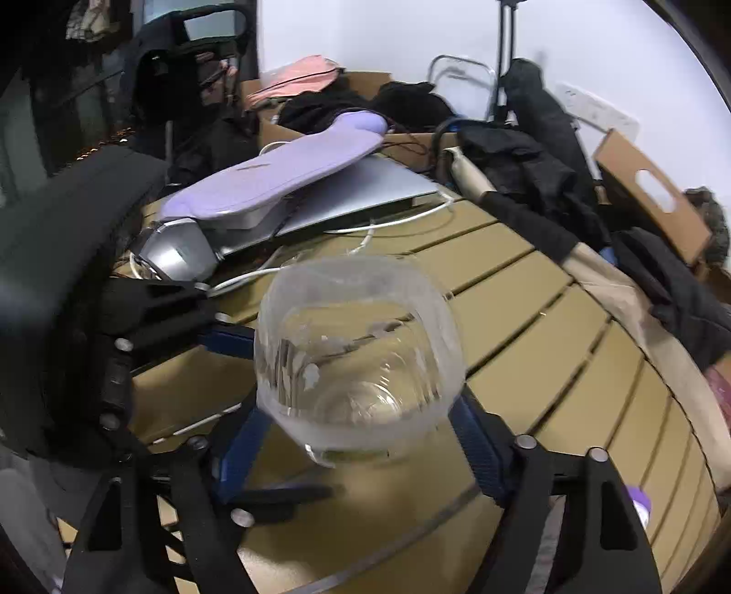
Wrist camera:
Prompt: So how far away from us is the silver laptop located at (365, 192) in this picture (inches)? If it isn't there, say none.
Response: 10.9

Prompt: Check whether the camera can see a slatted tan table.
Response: yes

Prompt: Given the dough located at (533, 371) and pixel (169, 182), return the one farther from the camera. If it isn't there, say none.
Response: none

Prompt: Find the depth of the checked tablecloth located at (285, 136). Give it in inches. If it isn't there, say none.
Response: none

